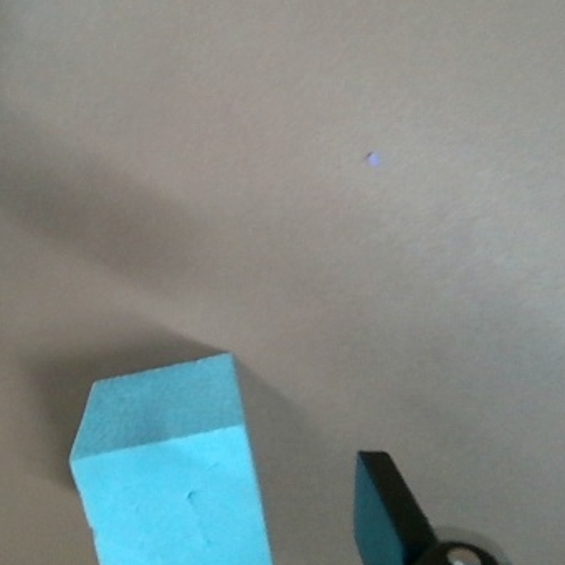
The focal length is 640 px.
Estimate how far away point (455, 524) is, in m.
0.286
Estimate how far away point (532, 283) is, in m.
0.259
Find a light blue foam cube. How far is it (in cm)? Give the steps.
Position in the image: (161, 456)
Endpoints: (81, 499), (251, 465)
Apparent span = sqrt((251 - 81)**2 + (499 - 465)**2) = 173 px
Real span ~ 5.7 cm
Distance = focal length * real span / apparent span = 640 * 5.7 / 173 = 21.1 cm
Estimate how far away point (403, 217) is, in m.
0.250
